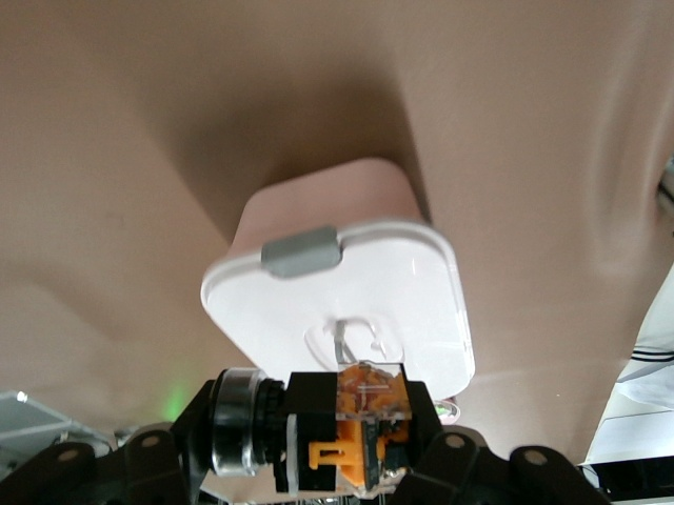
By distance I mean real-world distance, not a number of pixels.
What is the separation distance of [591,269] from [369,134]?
0.409 metres

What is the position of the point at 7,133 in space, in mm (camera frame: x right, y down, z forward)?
(-339, -127, 413)

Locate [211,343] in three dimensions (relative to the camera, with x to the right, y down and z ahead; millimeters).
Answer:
(-225, 151, 708)

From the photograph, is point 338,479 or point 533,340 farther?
point 533,340

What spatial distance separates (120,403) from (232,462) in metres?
0.900

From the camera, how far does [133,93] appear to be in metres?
0.388

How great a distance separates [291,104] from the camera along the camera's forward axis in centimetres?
40.2

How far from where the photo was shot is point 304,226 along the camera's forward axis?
371mm

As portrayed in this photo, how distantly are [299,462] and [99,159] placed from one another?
43.6 centimetres

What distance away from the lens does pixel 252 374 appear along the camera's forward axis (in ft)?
0.454

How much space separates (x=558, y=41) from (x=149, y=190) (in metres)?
0.448

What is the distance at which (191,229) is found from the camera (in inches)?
20.32

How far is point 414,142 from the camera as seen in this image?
0.437 metres

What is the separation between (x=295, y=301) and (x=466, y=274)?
311 millimetres

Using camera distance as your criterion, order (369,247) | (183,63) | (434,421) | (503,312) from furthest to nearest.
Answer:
(503,312), (183,63), (369,247), (434,421)

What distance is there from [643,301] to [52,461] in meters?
0.798

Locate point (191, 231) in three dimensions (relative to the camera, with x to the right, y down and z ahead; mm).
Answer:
(-190, -32, 519)

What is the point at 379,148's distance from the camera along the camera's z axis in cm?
44.1

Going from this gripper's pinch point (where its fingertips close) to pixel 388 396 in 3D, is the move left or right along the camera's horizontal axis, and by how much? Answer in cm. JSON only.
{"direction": "right", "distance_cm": 2.6}

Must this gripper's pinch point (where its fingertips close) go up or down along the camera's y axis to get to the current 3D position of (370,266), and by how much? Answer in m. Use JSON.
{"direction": "up", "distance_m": 0.054}

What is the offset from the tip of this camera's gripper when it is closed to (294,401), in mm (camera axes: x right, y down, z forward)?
(-4, -18, -39)

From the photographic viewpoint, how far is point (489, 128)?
16.81 inches

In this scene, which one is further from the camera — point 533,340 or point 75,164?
point 533,340

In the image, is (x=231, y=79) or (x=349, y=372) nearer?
(x=349, y=372)

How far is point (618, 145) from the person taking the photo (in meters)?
0.447

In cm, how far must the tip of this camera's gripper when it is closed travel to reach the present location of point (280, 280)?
20.1

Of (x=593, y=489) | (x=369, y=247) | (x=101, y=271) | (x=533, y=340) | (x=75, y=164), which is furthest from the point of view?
(x=533, y=340)
